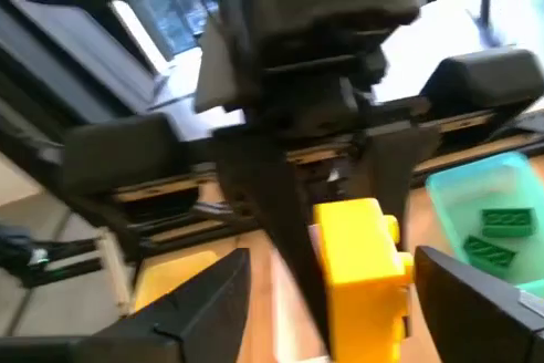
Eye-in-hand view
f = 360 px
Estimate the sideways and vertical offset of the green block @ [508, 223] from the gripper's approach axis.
It's 0.260 metres right and 0.136 metres down in the gripper's frame.

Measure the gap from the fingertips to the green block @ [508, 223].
Looks like 0.444 metres.

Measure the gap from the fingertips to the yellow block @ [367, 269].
Looks like 0.010 metres.

